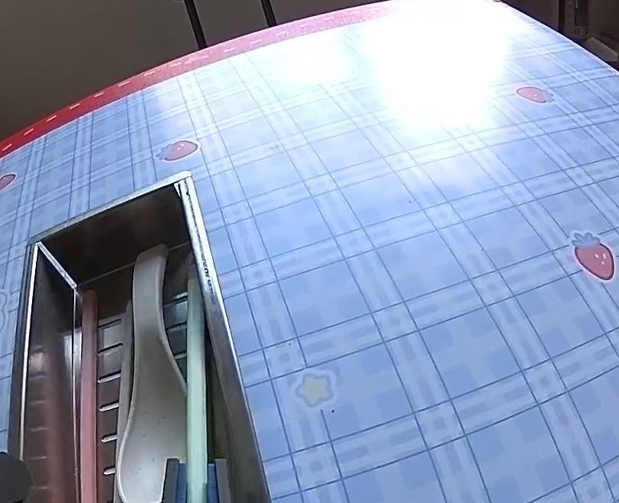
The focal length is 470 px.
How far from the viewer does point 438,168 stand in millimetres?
268

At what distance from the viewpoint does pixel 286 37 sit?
432mm

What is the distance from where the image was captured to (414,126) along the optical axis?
300mm

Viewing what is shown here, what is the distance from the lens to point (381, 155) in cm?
28.2

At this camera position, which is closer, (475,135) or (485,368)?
(485,368)

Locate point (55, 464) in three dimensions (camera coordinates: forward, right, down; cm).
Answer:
(15.4, -10.1, 8.4)

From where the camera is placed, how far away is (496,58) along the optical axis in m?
0.358

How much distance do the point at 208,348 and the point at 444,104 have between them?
0.247m

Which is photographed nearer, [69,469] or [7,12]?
[69,469]

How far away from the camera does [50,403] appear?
0.171 metres

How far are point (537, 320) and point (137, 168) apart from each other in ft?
0.886

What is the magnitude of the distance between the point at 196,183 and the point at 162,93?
0.157 m

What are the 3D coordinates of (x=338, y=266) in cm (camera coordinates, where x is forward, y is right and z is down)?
(22.9, 1.4, 0.7)

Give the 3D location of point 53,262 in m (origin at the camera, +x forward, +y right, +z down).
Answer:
(0.225, -0.135, 0.002)

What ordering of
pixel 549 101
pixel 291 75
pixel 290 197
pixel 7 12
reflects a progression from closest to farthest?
pixel 290 197 < pixel 549 101 < pixel 291 75 < pixel 7 12

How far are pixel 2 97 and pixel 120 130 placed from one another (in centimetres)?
89.4

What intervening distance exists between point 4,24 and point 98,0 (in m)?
0.229

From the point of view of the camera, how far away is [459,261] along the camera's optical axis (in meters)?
0.221

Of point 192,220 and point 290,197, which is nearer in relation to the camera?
point 192,220

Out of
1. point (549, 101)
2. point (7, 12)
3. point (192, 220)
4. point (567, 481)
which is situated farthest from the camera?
point (7, 12)

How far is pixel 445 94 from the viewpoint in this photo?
323 millimetres

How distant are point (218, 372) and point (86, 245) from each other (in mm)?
127

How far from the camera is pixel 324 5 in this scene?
1154 millimetres
